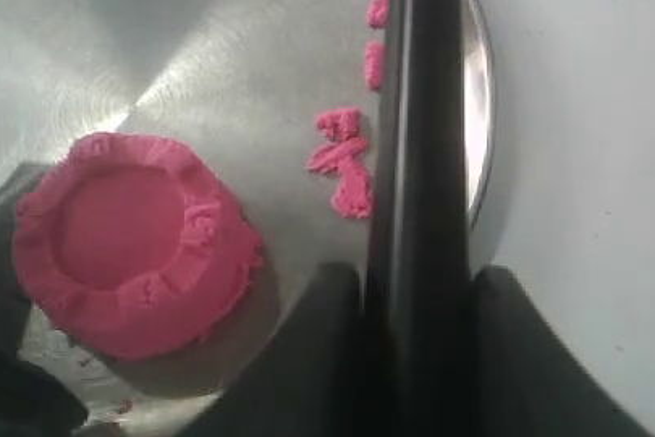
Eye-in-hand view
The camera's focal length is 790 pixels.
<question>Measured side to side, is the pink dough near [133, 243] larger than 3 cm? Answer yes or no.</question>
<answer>Yes</answer>
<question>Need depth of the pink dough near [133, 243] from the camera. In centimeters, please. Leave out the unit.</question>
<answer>24.6</answer>
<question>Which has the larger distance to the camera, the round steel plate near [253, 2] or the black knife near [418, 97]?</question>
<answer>round steel plate</answer>
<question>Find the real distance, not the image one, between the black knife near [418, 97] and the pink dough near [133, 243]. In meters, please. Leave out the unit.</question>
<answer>0.157</answer>
